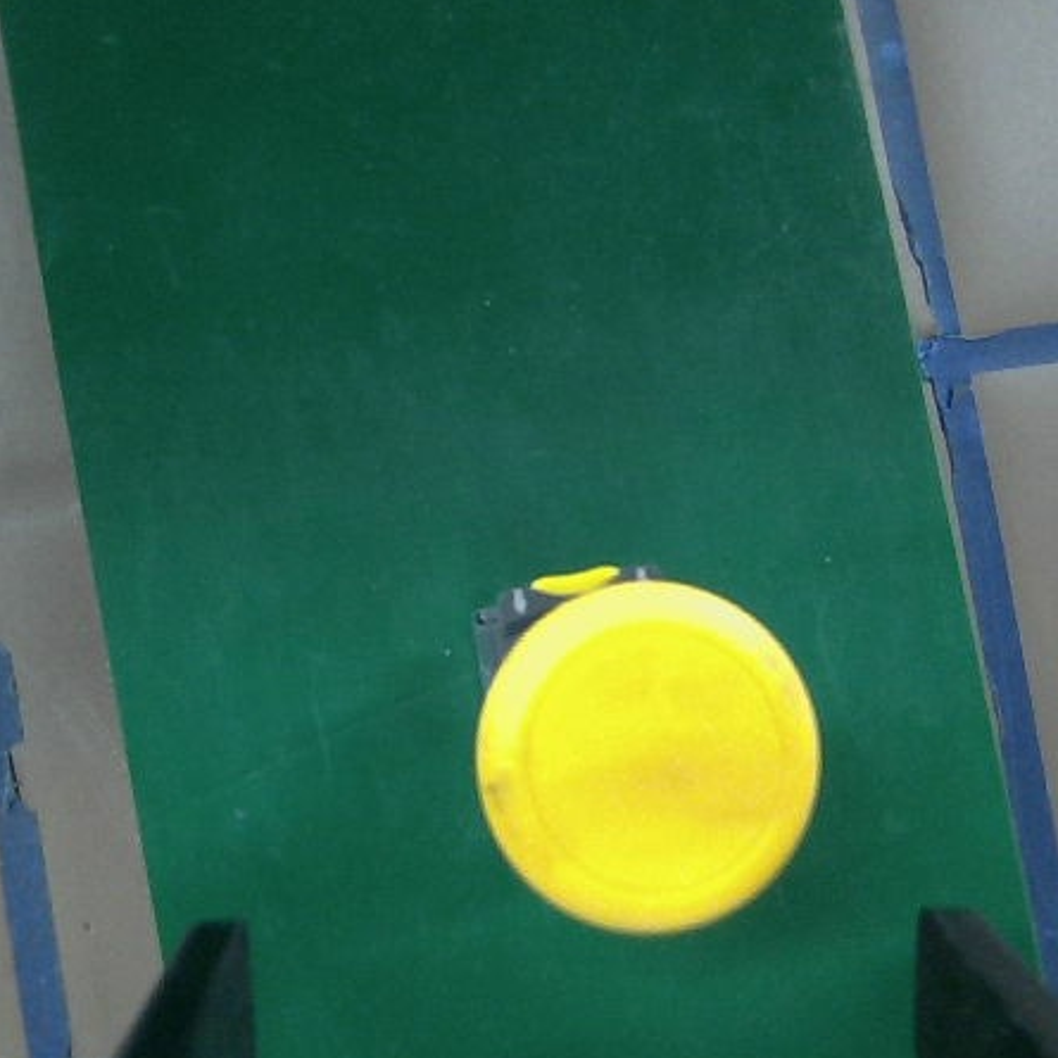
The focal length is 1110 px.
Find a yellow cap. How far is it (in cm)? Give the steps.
Position in the image: (645, 721)
Opposite edges: (479, 757), (819, 757)
Apparent size = 819 - 479 = 340 px
Real size ~ 5.4 cm
Distance from the camera = focal length * real size / apparent size = 1110 * 5.4 / 340 = 17.6 cm
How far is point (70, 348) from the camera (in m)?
0.190
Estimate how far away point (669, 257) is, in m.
0.200
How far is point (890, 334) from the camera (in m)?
0.201
